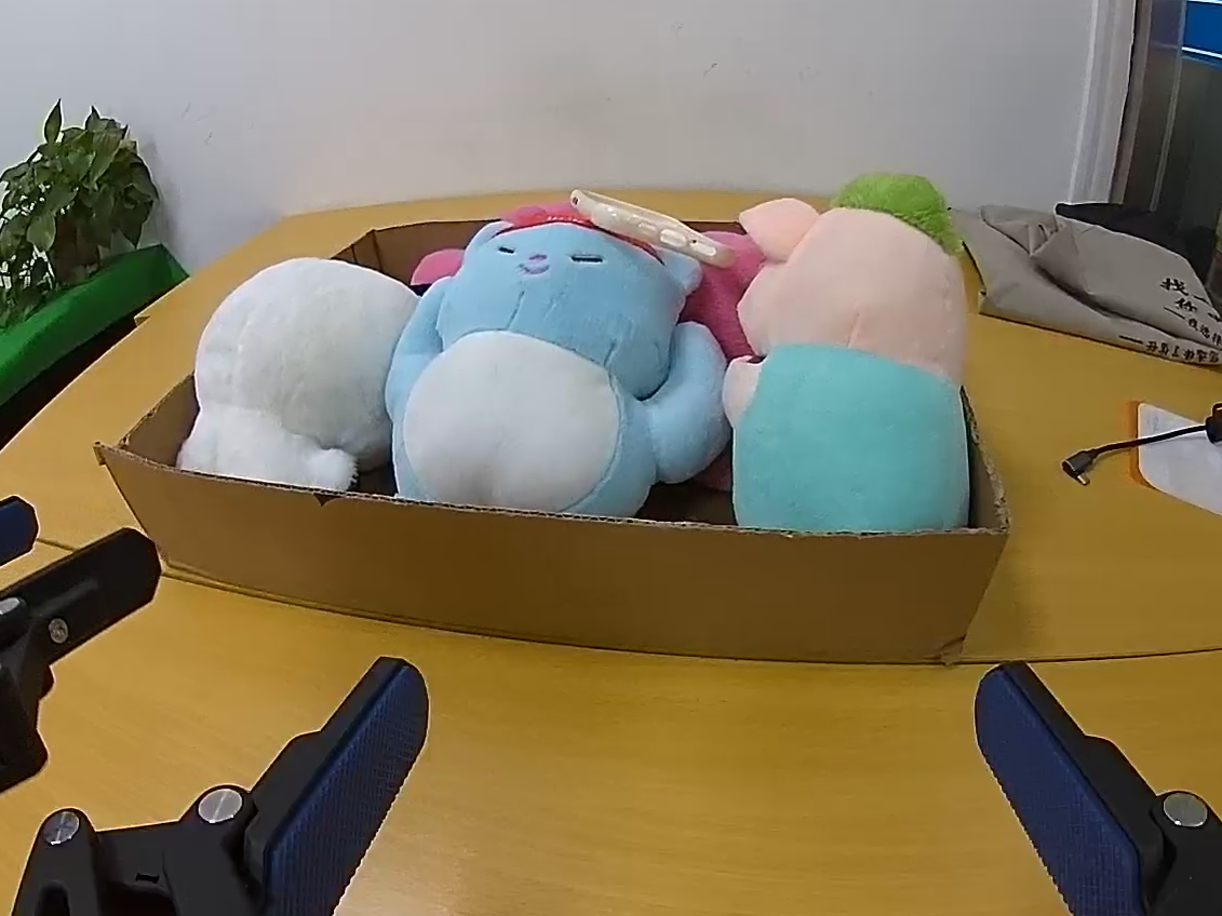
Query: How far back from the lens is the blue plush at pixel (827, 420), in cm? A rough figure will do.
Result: The blue plush at pixel (827, 420) has a depth from the camera of 24 cm.
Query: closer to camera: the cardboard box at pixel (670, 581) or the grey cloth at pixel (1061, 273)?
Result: Between the cardboard box at pixel (670, 581) and the grey cloth at pixel (1061, 273), the one that comes first in depth is the cardboard box.
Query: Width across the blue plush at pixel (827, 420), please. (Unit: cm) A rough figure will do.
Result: A grasp on the blue plush at pixel (827, 420) requires a jaw opening of about 9 cm.
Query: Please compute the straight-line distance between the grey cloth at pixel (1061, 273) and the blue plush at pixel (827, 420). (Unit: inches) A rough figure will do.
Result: The straight-line distance between the grey cloth at pixel (1061, 273) and the blue plush at pixel (827, 420) is 19 in.
